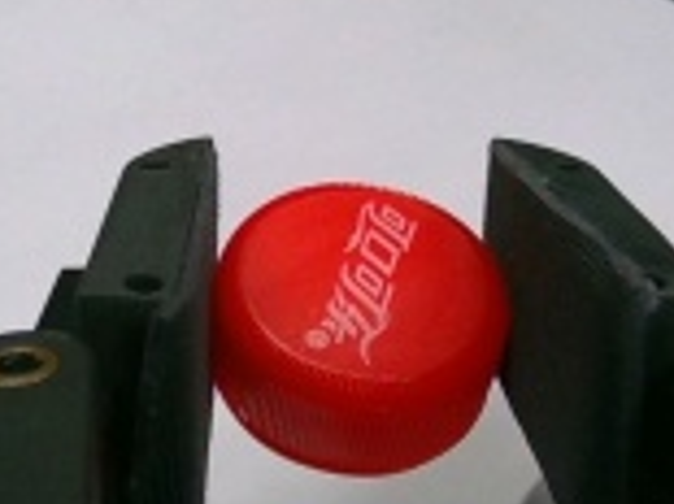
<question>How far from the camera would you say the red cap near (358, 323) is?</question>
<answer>Roughly 3.8 inches from the viewpoint.</answer>
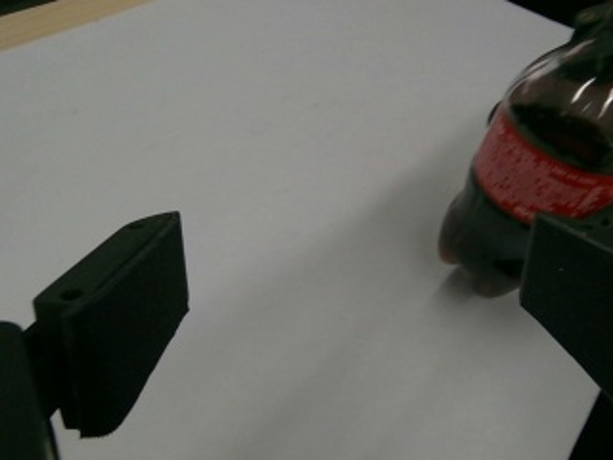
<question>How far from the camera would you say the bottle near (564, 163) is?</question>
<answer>Roughly 5.7 inches from the viewpoint.</answer>
